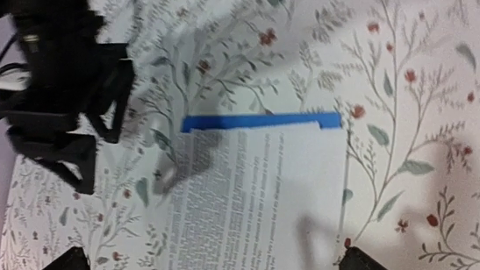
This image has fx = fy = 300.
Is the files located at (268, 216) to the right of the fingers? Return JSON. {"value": true}
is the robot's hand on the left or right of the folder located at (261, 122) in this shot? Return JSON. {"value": "left"}
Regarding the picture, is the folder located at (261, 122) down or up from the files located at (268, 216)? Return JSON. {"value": "up"}
